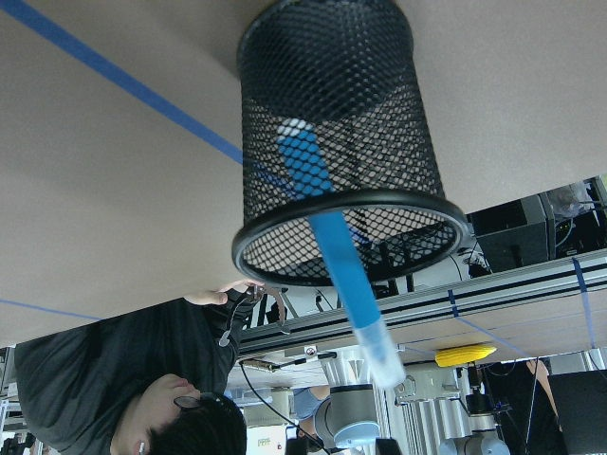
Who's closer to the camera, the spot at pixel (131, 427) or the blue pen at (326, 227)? The blue pen at (326, 227)
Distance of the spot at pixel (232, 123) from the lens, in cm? Around 24.7 cm
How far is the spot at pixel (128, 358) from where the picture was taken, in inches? Around 36.4 in
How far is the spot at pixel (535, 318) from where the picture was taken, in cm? Around 110.8 cm
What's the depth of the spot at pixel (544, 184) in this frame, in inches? Around 13.7 in
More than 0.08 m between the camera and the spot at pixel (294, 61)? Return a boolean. True
